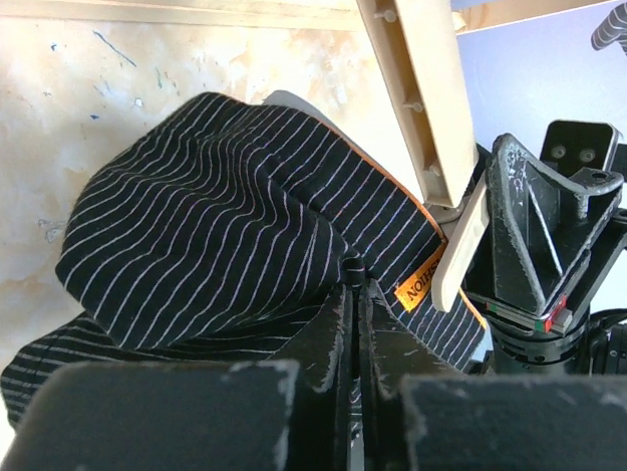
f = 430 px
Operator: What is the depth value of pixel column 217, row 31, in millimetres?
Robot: Around 284 millimetres.
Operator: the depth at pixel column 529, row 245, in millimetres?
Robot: Around 179 millimetres.
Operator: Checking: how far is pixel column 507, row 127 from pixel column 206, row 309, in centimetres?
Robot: Around 57.4 centimetres.
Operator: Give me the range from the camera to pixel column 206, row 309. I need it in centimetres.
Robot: Around 13.4 centimetres.
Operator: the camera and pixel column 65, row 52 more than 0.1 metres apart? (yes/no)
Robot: Yes.
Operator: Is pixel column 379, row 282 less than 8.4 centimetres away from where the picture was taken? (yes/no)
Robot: No.
